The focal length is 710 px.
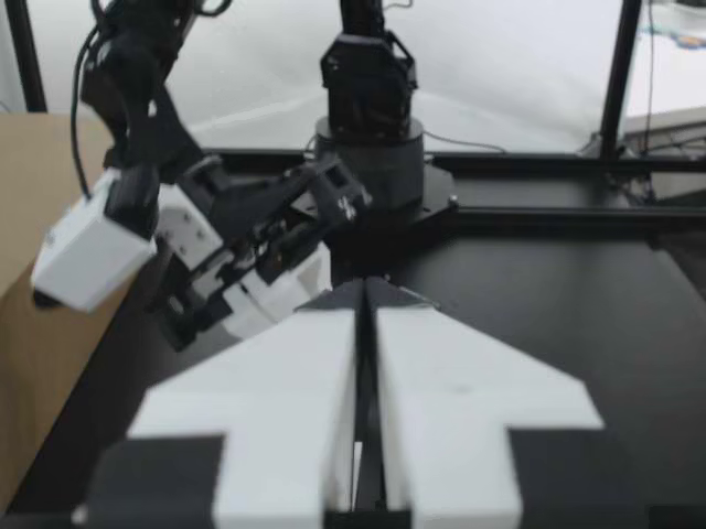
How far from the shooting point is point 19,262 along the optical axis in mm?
458

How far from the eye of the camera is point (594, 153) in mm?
921

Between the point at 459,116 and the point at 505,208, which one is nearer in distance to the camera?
the point at 505,208

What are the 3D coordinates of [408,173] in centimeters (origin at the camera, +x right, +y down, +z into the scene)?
(3.6, -9.3, 75.2)

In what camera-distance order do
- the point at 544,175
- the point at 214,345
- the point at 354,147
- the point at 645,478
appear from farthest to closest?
1. the point at 544,175
2. the point at 354,147
3. the point at 214,345
4. the point at 645,478

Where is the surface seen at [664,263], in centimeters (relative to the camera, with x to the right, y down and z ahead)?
(29.2, 0.3, 71.0)

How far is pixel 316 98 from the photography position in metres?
1.006

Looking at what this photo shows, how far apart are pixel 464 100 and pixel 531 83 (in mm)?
93

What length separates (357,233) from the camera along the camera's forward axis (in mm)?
736

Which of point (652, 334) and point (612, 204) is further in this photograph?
point (612, 204)

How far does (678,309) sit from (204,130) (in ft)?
2.236

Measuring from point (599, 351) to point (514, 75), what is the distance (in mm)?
485

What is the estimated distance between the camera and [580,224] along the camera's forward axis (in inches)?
30.56

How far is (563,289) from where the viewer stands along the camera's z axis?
2.188 feet

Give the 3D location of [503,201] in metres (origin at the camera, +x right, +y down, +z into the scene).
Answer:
(0.151, -0.070, 0.829)

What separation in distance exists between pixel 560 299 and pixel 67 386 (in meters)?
0.426

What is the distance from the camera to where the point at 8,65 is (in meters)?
0.835

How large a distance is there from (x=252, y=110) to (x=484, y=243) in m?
0.436

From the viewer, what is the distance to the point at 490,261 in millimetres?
710

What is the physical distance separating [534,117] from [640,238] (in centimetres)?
28.6

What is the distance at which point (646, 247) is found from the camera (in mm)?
740

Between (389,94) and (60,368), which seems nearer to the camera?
(60,368)

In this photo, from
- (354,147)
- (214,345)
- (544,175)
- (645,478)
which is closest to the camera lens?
(645,478)
